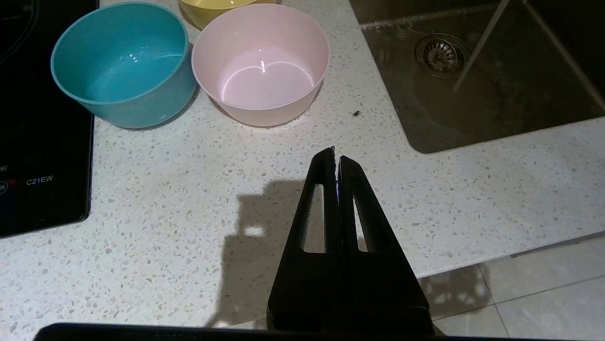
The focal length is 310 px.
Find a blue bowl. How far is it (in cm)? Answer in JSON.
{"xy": [124, 61], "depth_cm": 30.7}
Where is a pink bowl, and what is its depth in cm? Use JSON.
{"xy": [261, 61], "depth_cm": 31.5}
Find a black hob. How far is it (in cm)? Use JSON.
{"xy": [43, 166], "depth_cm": 26.1}
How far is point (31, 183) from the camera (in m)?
0.255
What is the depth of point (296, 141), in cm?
27.8
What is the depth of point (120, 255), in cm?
23.6
